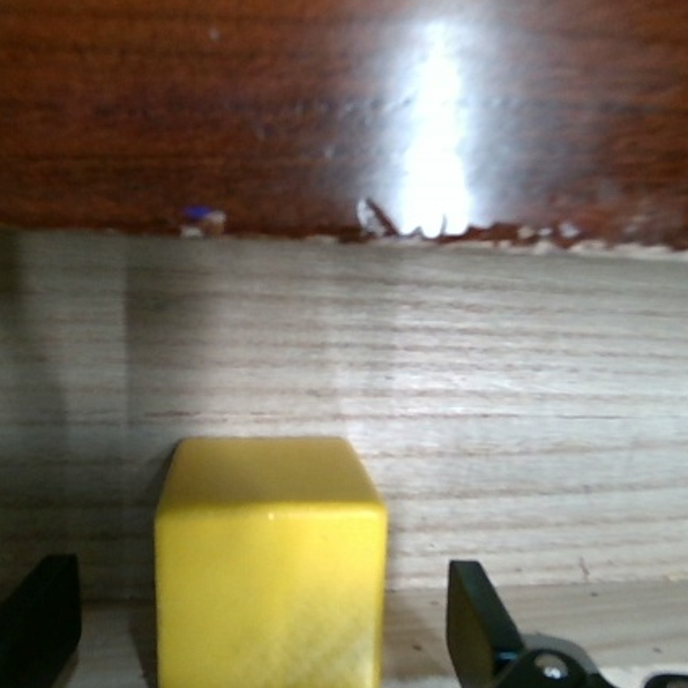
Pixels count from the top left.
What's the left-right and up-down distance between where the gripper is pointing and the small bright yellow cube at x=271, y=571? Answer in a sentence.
The alignment correction needed for the small bright yellow cube at x=271, y=571 in the gripper frame is 0.1 inches right and 0.6 inches up.
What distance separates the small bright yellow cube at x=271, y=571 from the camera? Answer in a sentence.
Relative to the camera, the small bright yellow cube at x=271, y=571 sits at a depth of 5.2 inches.
